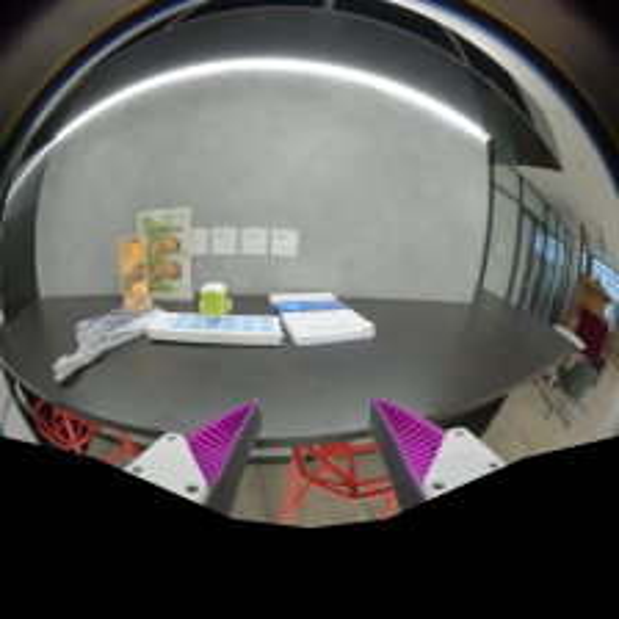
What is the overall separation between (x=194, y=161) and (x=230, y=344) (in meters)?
0.619

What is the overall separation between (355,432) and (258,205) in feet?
2.317

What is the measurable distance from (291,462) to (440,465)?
58.83 inches

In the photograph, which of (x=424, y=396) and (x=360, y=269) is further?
(x=360, y=269)

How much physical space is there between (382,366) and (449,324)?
16.28 inches

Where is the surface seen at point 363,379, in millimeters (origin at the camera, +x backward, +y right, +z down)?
(-447, 103, 137)

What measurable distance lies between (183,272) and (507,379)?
1.001 metres

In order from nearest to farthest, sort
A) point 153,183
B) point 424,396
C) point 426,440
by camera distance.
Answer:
point 426,440 → point 424,396 → point 153,183

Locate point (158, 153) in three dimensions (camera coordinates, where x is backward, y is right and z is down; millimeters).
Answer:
(-581, -532, -548)

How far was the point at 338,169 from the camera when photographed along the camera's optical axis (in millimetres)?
733

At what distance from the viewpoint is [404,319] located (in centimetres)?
75.6

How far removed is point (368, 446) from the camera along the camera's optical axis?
1.927 feet

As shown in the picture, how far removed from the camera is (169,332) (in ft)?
1.572

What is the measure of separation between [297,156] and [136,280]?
64.2cm

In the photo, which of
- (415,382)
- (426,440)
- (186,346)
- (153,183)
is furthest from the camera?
(153,183)

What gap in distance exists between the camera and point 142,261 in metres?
0.568

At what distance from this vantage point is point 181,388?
0.367 m

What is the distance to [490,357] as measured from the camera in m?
0.532

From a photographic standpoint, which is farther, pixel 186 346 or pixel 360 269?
pixel 360 269

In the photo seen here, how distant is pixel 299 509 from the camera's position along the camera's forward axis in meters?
0.980

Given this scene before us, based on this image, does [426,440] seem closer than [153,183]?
Yes

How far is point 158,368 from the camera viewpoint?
403mm

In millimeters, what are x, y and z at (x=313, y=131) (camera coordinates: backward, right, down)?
(-665, 13, -610)
